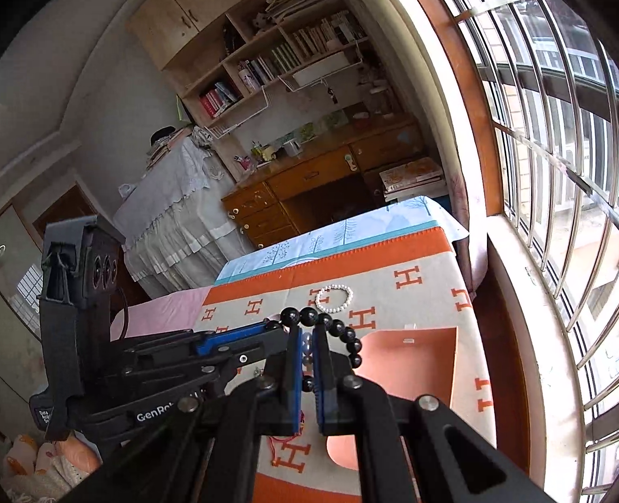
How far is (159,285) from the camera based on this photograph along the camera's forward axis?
2077 mm

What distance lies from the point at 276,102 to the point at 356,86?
1.794ft

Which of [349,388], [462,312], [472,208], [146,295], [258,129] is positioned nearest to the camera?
[349,388]

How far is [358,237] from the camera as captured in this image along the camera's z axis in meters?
0.569

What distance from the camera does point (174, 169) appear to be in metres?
1.483

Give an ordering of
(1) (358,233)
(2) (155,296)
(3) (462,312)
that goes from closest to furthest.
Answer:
1. (3) (462,312)
2. (1) (358,233)
3. (2) (155,296)

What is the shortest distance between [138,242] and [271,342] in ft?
7.550

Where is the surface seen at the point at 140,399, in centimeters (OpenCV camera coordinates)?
(-7.3, 6.3, 7.4)

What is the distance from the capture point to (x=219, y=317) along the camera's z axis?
1.948 feet

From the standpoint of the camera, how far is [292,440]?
271mm

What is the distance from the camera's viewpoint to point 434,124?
0.598m

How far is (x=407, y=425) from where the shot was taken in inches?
2.31

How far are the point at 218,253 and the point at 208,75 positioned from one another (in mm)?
1213

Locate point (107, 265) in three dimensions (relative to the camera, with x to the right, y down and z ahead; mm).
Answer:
(-134, 6, 124)

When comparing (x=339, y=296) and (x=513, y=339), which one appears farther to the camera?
(x=513, y=339)

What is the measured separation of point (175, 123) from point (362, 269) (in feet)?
6.215

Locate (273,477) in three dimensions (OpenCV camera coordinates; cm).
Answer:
(-4.9, 30.6, 22.9)

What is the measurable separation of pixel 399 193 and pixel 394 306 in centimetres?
64.4

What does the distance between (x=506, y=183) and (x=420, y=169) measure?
371mm

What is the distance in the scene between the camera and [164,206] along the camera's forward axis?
1.599 m

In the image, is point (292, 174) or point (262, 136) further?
point (262, 136)

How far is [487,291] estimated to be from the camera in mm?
893

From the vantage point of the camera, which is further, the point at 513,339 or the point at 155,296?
the point at 155,296
